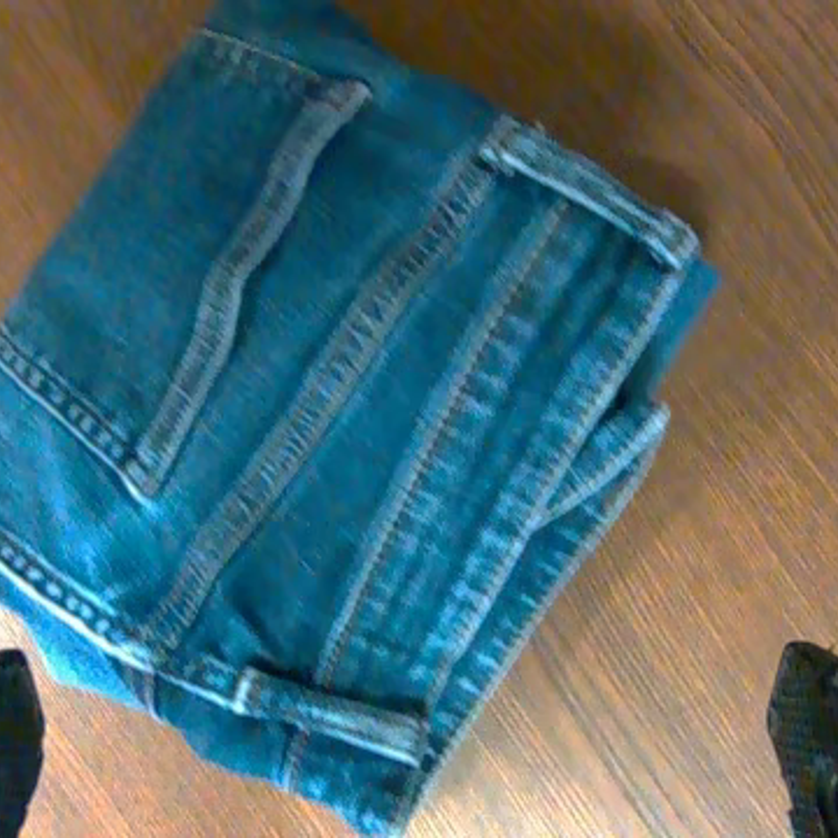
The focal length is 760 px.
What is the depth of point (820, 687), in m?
0.084
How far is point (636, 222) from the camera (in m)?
0.201
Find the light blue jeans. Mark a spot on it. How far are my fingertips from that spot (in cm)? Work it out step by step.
Where the fingertips would meet: at (404, 689), depth ≈ 9.5 cm
Light blue jeans: at (278, 473), depth ≈ 23.5 cm
Ahead = object depth - fingertip depth = 23.5 - 9.5 = 14.0 cm
Right of the fingertips ≈ -4.1 cm
Down from the fingertips ≈ -1.8 cm
Total distance = √(ahead² + right² + down²) = √(14.0² + (-4.1)² + (-1.8)²) = 14.7 cm
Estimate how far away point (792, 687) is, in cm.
9.1
